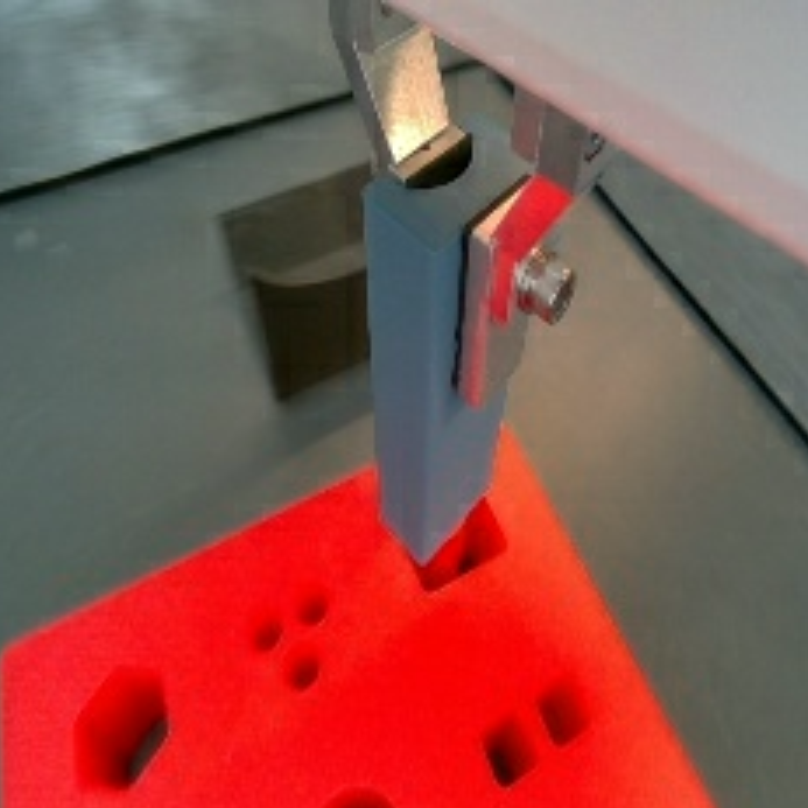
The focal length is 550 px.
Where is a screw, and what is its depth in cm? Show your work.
Location: (543, 285)
Endpoints: (518, 269), (569, 299)
Span in pixels = sqrt((569 - 518)^2 + (299 - 269)^2) = 59 px
True span ≈ 1.2 cm
Distance from the camera = focal length * true span / span in pixels = 550 * 1.2 / 59 = 11.2 cm
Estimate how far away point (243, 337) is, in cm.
36.2
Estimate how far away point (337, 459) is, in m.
0.321
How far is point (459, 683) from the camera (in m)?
0.214
